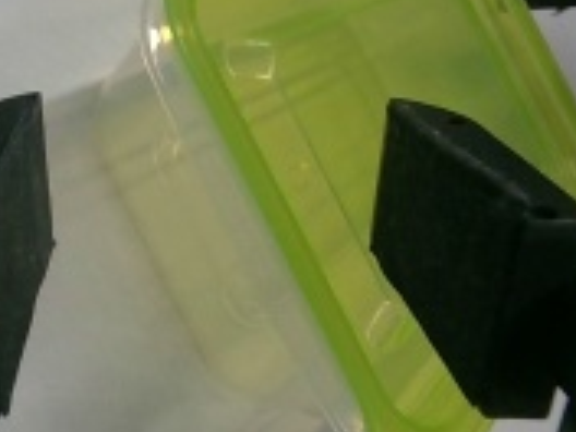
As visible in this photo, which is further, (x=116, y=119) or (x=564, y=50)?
(x=564, y=50)

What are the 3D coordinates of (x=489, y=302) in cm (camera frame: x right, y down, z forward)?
(2.3, 1.0, 8.8)

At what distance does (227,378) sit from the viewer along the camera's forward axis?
0.17m

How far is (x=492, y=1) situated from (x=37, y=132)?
0.533 ft

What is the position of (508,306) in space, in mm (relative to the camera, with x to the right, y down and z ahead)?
(24, 10, 86)

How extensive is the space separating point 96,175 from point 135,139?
0.02 meters

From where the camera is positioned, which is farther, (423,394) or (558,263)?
(423,394)

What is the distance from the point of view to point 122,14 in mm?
176

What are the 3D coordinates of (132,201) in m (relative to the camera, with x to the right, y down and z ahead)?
(-0.036, -0.003, 0.162)

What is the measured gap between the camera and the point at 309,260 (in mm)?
122

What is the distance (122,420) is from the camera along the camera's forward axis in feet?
0.47

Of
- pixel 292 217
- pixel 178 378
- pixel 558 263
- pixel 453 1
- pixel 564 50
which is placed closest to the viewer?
pixel 558 263

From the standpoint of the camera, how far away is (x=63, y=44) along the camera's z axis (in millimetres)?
159

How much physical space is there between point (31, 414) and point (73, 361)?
14 mm

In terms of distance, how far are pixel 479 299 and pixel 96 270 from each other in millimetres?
87

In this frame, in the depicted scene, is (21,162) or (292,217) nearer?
(21,162)

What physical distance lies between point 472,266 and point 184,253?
3.61 inches

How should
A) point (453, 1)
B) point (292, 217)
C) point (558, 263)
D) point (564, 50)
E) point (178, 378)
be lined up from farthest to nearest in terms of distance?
point (564, 50) → point (453, 1) → point (178, 378) → point (292, 217) → point (558, 263)

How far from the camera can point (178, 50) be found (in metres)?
0.12

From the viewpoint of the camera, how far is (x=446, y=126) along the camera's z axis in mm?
105

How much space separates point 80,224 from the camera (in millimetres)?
150

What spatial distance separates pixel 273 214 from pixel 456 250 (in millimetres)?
34

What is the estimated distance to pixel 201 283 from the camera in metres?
0.17
